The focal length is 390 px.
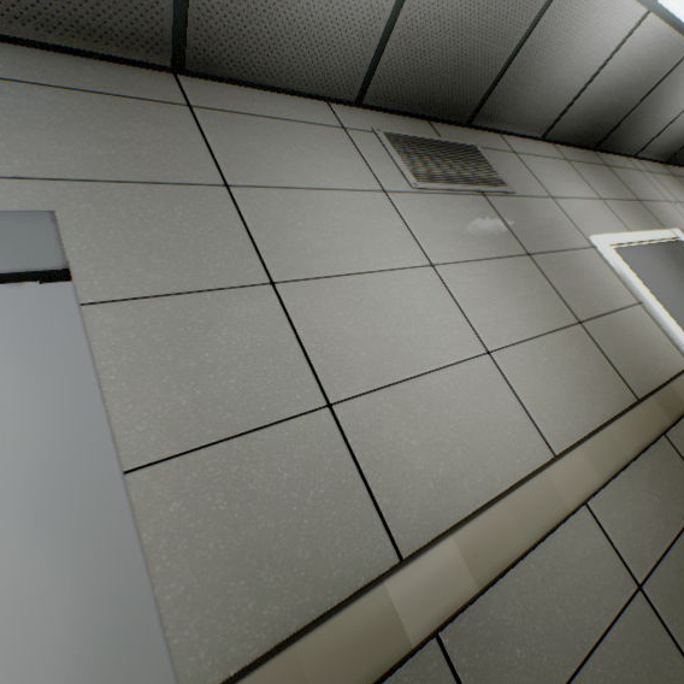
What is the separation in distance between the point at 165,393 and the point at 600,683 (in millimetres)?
1487

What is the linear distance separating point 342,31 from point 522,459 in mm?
2129

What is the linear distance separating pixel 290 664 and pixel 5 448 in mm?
725

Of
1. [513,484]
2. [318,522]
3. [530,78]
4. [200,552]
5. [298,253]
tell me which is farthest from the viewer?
[530,78]

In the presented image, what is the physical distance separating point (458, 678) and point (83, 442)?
3.47 ft

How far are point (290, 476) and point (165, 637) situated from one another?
1.40 feet

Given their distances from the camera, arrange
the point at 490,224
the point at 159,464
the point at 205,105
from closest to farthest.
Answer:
the point at 159,464 → the point at 205,105 → the point at 490,224

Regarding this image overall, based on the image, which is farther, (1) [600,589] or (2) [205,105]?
(2) [205,105]

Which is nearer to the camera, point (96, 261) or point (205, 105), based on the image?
point (96, 261)

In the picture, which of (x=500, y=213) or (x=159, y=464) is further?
(x=500, y=213)

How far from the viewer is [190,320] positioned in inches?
46.4

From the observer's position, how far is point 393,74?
2248 millimetres

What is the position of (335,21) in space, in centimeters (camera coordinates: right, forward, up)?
(-3, 188, 152)

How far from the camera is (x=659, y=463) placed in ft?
5.59

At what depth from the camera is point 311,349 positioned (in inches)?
50.9

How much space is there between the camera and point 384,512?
1089 millimetres

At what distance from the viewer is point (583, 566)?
1250mm

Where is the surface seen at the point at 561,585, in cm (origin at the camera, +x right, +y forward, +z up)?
(70, 118, -78)

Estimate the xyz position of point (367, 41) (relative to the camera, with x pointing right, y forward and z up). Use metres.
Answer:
(0.14, 2.03, 1.54)

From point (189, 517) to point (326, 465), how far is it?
1.23ft

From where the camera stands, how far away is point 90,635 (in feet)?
2.22

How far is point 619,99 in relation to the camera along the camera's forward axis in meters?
3.38

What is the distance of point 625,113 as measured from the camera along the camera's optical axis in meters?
3.62
